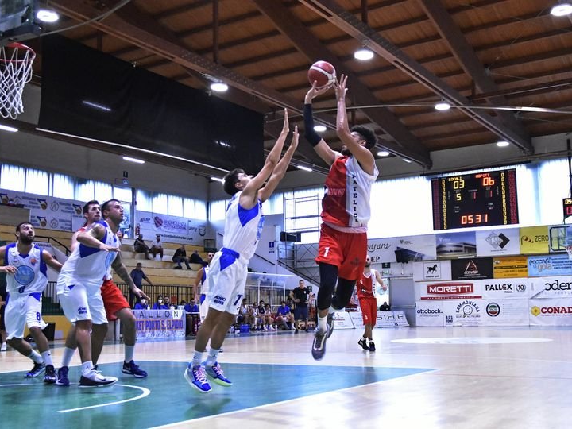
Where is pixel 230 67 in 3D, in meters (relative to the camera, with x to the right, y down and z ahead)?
(-1.86, -4.94, 21.80)

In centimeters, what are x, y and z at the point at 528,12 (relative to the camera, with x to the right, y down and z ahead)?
(680, -566, 1796)

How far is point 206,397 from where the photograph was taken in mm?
5502

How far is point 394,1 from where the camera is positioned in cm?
1753

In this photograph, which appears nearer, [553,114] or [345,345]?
[345,345]

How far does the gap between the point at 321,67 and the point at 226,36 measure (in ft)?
46.5

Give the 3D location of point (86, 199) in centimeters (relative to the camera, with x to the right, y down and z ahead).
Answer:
(-906, -71, 2955)

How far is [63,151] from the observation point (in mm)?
28907

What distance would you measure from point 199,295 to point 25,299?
10.8 metres

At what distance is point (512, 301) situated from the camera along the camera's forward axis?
88.5 ft

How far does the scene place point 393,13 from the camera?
1809 cm

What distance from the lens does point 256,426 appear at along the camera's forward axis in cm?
413

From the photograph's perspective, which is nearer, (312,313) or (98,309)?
(98,309)

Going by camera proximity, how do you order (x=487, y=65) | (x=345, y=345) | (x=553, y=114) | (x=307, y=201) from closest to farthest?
(x=345, y=345) < (x=487, y=65) < (x=553, y=114) < (x=307, y=201)

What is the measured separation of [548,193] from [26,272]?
25327 mm

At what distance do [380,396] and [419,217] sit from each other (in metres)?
26.6

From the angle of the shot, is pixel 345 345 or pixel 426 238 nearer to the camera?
pixel 345 345

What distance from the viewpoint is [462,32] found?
19373mm

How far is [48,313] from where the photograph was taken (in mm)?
20675

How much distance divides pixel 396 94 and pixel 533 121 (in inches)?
281

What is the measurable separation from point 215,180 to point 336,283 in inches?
1209

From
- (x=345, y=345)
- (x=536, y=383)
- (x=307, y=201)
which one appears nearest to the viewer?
(x=536, y=383)

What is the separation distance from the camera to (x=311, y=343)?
1420cm
